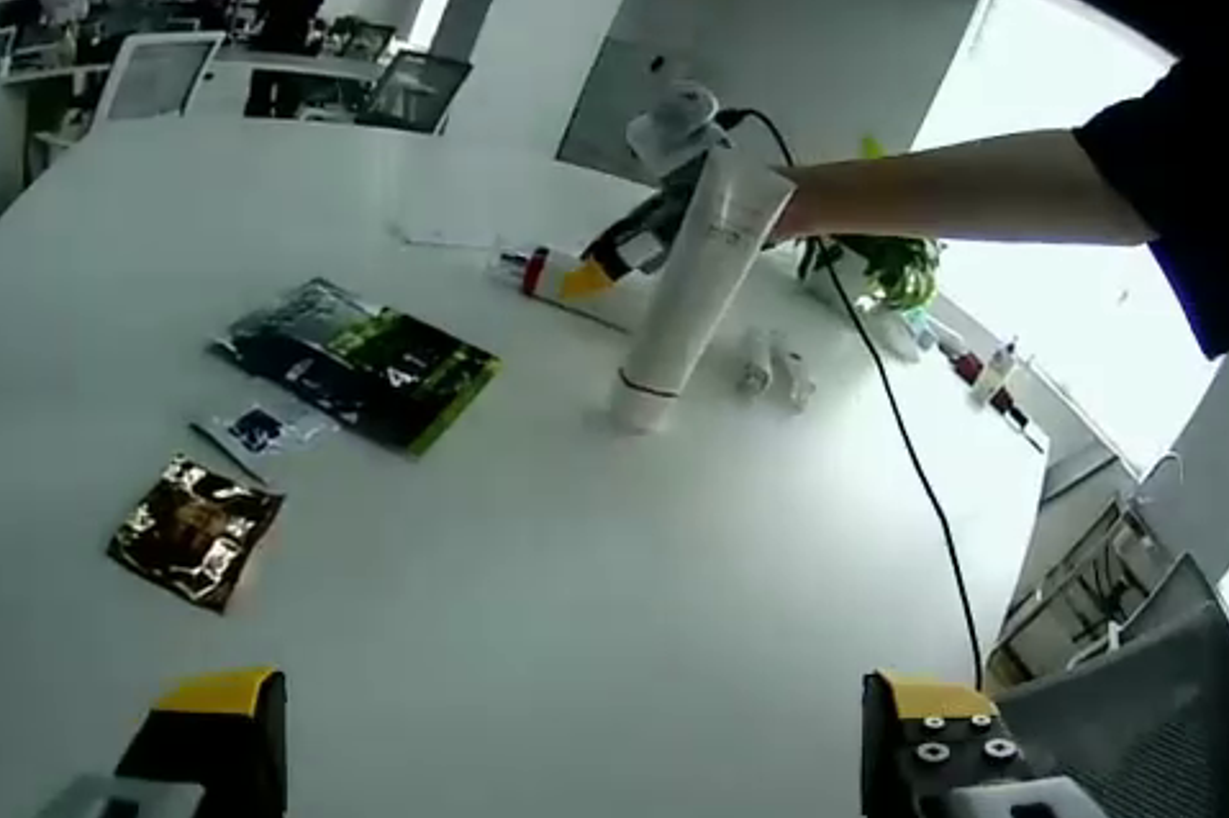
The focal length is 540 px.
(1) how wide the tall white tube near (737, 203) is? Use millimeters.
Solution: 42 mm
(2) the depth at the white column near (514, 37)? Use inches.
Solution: 87.3 in
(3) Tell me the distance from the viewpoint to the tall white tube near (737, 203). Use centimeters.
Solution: 26.8 cm
